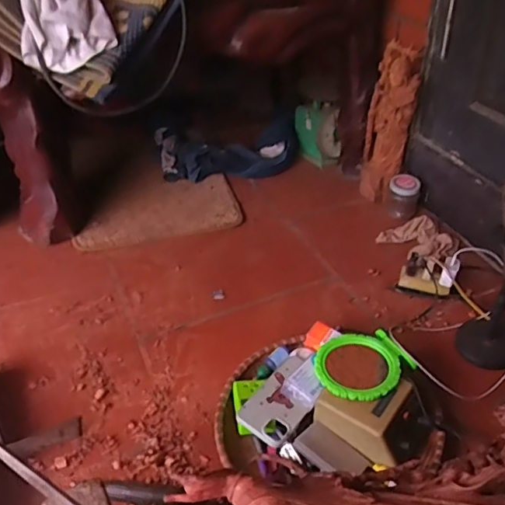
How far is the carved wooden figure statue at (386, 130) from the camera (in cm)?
124.4
